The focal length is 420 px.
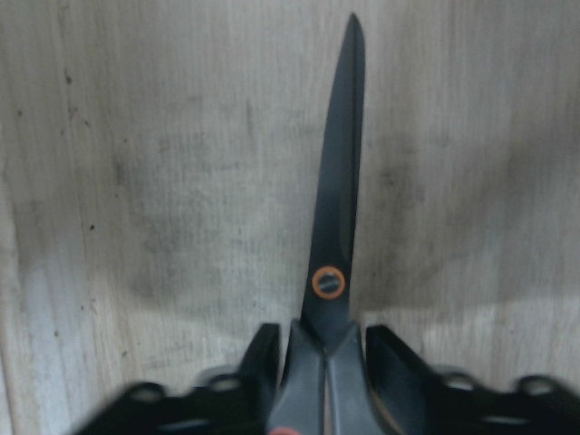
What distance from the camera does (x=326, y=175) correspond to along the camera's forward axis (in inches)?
5.10

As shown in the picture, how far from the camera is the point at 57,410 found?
0.450 feet

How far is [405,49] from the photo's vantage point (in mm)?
142

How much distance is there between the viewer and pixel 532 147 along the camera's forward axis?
14.6 cm

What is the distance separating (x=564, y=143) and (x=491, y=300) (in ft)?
0.201

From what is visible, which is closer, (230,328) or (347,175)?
(347,175)

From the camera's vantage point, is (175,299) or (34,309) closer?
(34,309)

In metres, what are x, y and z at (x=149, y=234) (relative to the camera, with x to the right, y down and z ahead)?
(-0.053, 0.007, 0.153)

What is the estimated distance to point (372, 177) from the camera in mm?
148

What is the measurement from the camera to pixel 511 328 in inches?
6.18

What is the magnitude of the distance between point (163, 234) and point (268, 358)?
0.208 ft

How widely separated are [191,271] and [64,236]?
0.044 m

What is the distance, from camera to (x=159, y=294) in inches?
6.15

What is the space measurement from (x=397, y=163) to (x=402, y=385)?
0.240ft

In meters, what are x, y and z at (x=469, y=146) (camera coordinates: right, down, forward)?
(0.061, -0.024, 0.146)

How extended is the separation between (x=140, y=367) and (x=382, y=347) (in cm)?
9.5

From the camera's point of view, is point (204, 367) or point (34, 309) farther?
point (204, 367)

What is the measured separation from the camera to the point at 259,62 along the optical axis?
5.69 inches

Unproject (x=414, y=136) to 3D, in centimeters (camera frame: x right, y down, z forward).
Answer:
(4.2, -2.8, 14.6)

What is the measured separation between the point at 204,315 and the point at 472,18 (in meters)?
0.141

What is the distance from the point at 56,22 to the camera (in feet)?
0.463
